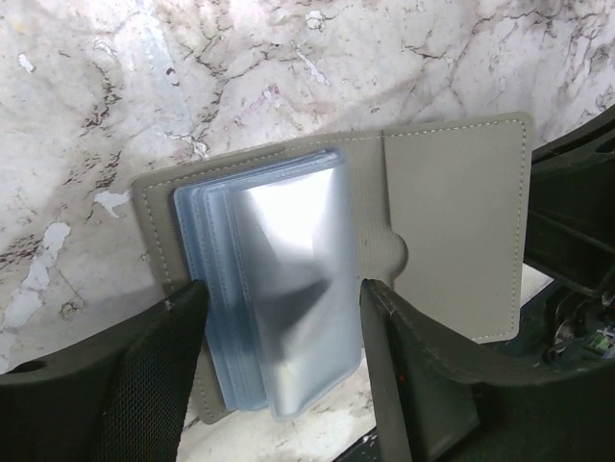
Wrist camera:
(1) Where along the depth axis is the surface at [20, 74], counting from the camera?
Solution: about 11.4 centimeters
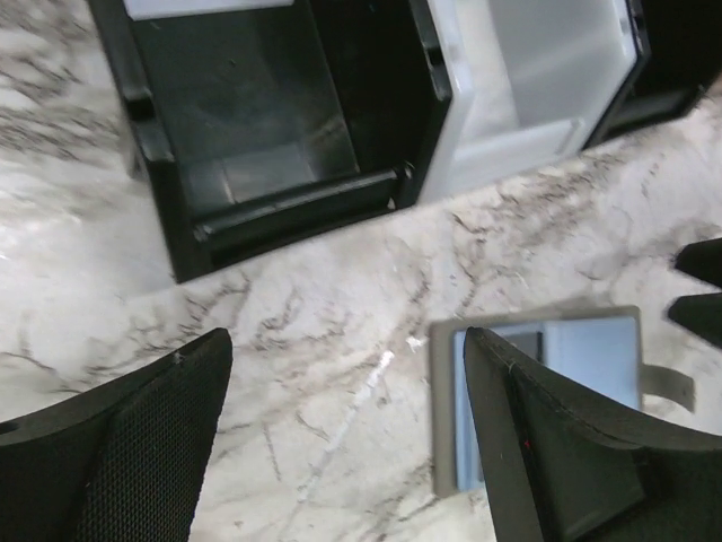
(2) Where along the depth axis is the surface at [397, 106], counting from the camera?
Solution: about 21.3 centimeters
